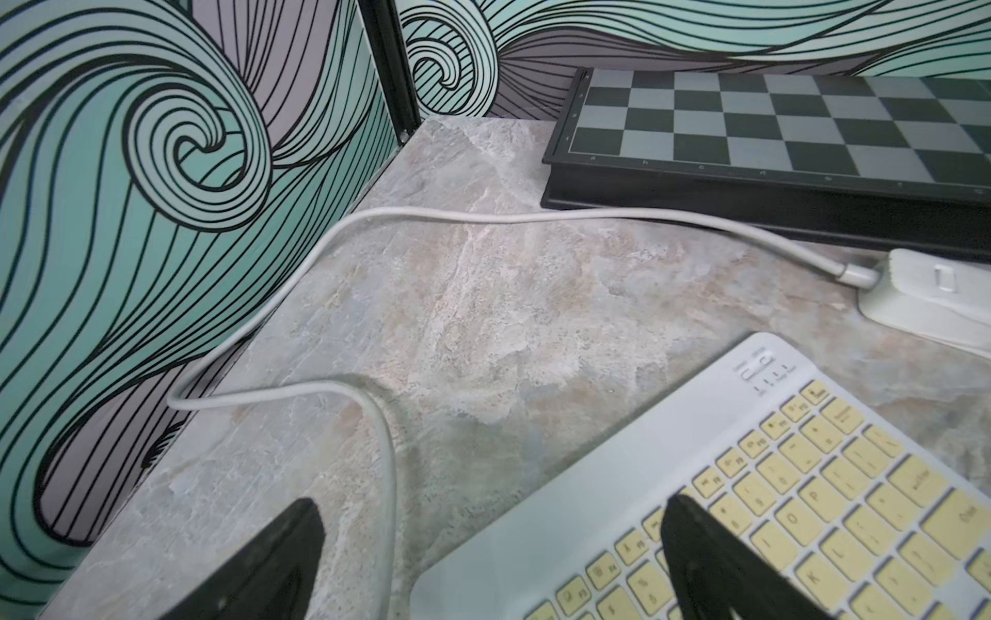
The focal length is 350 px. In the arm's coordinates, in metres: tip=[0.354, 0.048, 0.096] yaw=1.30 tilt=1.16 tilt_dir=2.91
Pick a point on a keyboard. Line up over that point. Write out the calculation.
Keyboard: at (841, 502)
Spot straight below the gripper: (508, 561)
Error right in the picture ≈ 0.162 m
Error up in the picture ≈ 0.019 m
Picture right, in the arm's axes = (cos(yaw), sin(yaw)) = (cos(1.30), sin(1.30)) = (0.267, 0.964)
Picture up, in the arm's axes = (-sin(yaw), cos(yaw)) = (-0.964, 0.267)
Move = error right × picture right + error up × picture up = 0.162 × (0.267, 0.964) + 0.019 × (-0.964, 0.267) = (0.025, 0.161) m
Target = tip + move = (0.354, 0.048) + (0.025, 0.161) = (0.379, 0.209) m
Distance to move = √(0.025² + 0.161²) = 0.163 m
Lined up already (within 0.02 m)? 0.163 ≥ 0.02, so no
